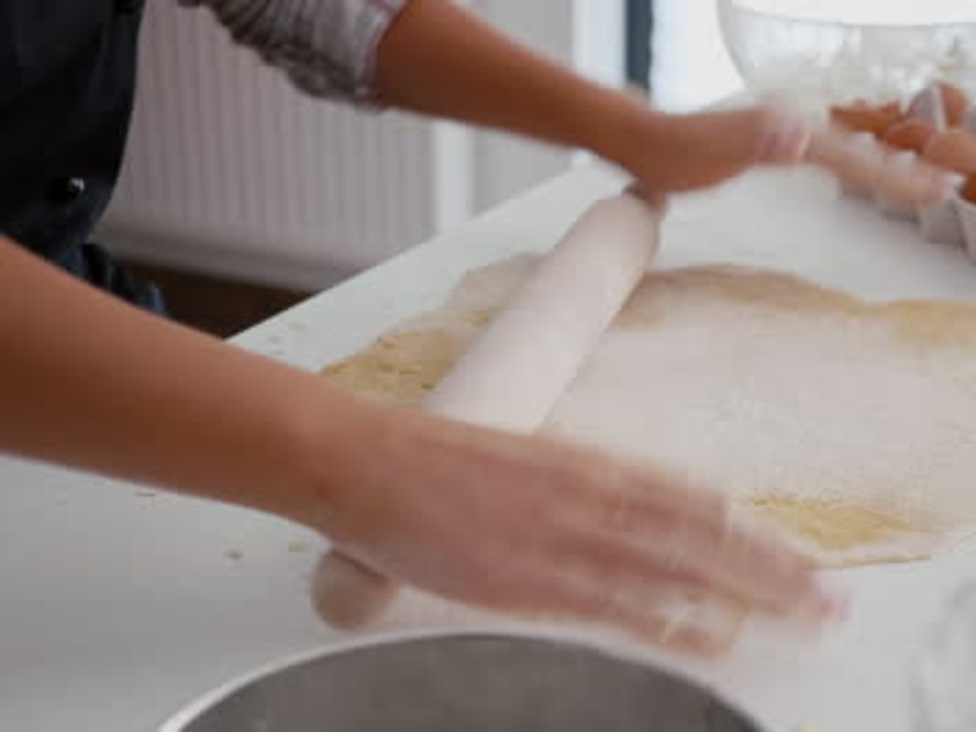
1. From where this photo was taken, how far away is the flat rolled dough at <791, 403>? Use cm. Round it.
139 cm.
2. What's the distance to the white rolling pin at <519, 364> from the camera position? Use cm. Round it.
133 cm.
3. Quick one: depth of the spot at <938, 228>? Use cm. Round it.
165 cm.
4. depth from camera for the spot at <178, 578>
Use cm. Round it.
120 cm.
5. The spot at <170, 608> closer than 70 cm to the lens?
No.
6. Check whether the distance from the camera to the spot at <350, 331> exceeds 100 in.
No.
